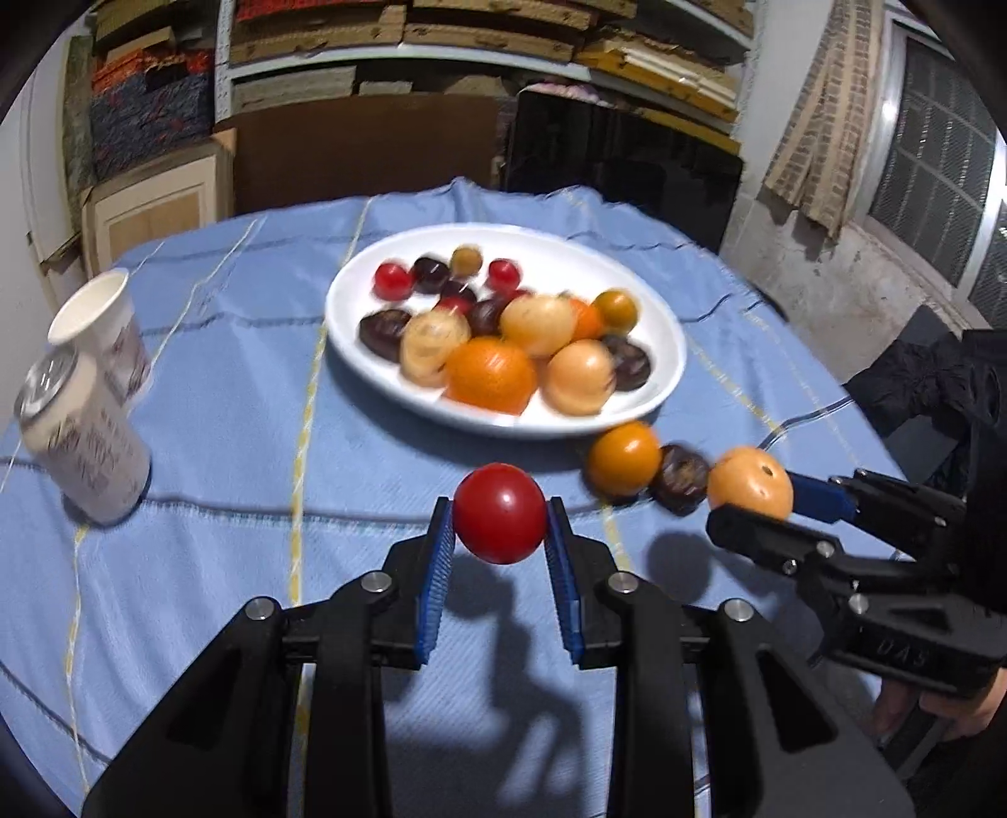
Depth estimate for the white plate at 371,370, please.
The camera is 18.9 centimeters from the white plate at 371,370.
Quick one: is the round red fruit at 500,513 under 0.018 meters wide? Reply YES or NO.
NO
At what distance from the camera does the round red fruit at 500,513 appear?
Around 10.8 centimeters.
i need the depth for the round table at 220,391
Estimated at 20.8 centimeters.
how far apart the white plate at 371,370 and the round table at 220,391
It comes to 12.0 centimeters.
